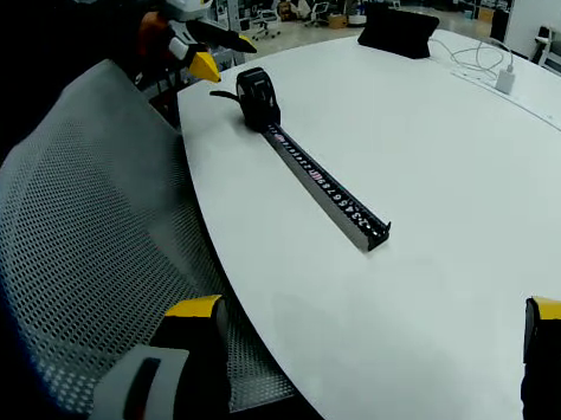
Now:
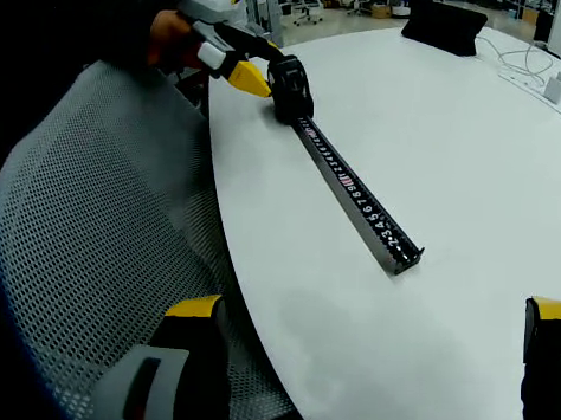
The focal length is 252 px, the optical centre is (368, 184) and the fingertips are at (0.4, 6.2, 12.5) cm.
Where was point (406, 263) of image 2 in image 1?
[376, 238]
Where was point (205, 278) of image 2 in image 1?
[189, 288]
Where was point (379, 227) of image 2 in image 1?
[349, 211]
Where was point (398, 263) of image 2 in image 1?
[369, 238]
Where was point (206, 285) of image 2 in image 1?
[190, 294]
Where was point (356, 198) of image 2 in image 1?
[327, 189]
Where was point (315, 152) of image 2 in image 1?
[285, 153]
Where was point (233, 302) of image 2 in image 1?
[229, 300]
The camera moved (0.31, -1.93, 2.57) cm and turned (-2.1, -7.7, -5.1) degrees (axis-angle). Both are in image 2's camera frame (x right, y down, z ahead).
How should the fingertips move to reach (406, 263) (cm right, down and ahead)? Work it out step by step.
Same point in image 1: (376, 238)
Lens distortion: small
With the camera's turn undone = (376, 238) rotated by (2.1, 7.7, 5.1) degrees = (406, 231)
Shift in y = 231 - 263 = -32 px
Pixels from centre = 231 - 184 = 47 px
Depth = (focal length · move down - pixels from centre · move ahead) / shift = (252 · (-1.93) - 47 · 2.57) / (-32) = (-486.36 - 120.79) / (-32) = -607.15 / (-32) = 19.0 cm
Right of the camera ≈ 3.0 cm
Down from the camera ≈ 6.2 cm
Offset = (right, down, depth) - fingertips = (3.0, 6.2, 19.0) - (0.4, 6.2, 12.5) = (2.6, 0.0, 6.5) cm
Between the fingers? no
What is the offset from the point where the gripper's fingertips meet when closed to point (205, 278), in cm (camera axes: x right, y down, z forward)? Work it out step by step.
Same point in image 1: (189, 288)
Lens distortion: too large to triangulate
Depth by eye ≈ 17.7 cm
Right of the camera ≈ -14.4 cm
Down from the camera ≈ 8.3 cm
Offset = (right, down, depth) - fingertips = (-14.4, 8.3, 17.7) - (0.4, 6.2, 12.5) = (-14.8, 2.1, 5.2) cm
Between the fingers? no
